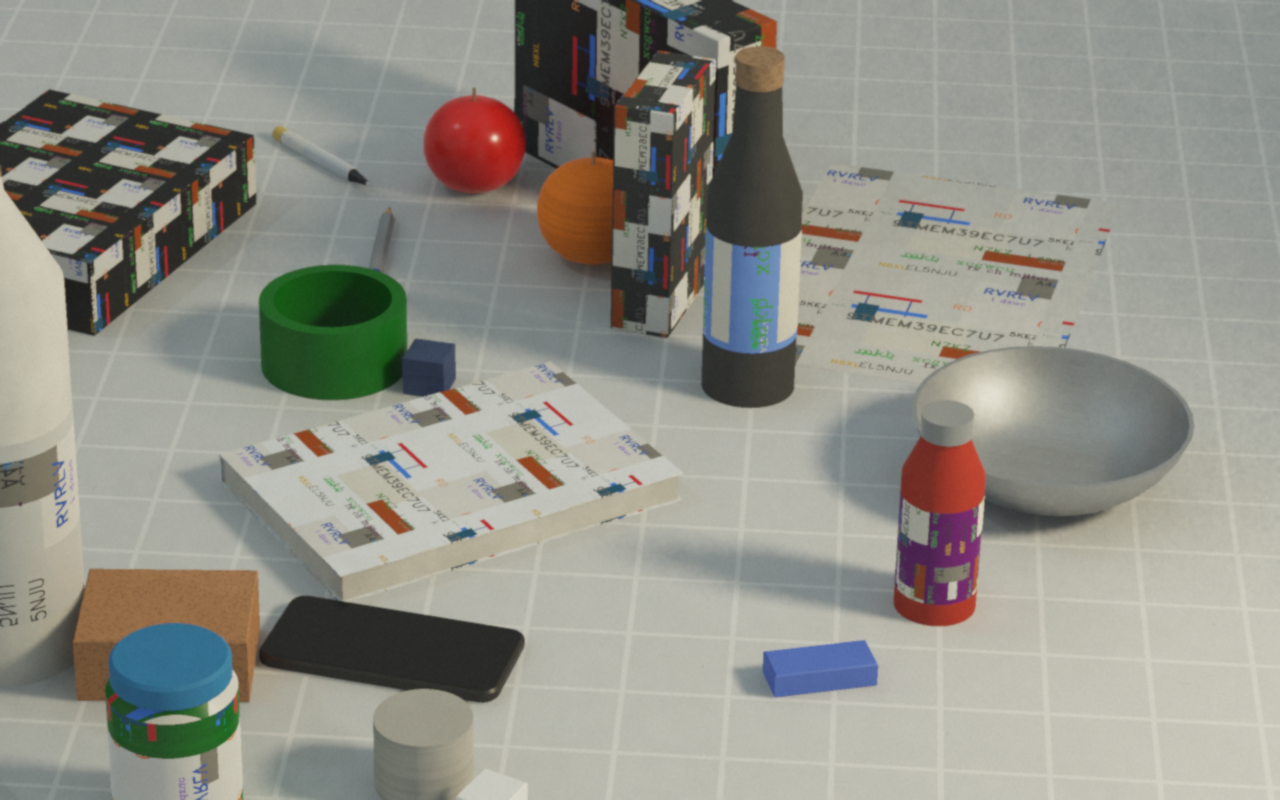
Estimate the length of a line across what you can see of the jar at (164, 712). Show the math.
Physical span ≈ 6.7 cm
Edges: (106, 715), (238, 710)
Span in pixels = √((238 - 106)² + (715 - 710)²) = 132 px
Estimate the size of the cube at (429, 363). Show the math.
Physical span ≈ 3.5 cm
Edges: (429, 340), (429, 395)
Span in pixels = 395 - 340 = 55 px
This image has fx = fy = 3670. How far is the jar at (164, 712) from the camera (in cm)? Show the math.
Distance = focal length × physical span / span in pixels = 3670 × 6.7 / 132 = 186.3 cm
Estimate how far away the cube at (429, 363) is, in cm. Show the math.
Distance = focal length × physical span / span in pixels = 3670 × 3.5 / 55 = 233.5 cm
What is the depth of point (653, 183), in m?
2.359
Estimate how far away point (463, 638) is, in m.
2.085
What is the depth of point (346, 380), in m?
2.327
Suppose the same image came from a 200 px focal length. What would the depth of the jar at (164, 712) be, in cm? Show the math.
Distance = focal length × physical span / span in pixels = 200 × 6.7 / 132 = 10.2 cm
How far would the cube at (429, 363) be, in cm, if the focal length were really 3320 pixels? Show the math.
Distance = focal length × physical span / span in pixels = 3320 × 3.5 / 55 = 211.3 cm
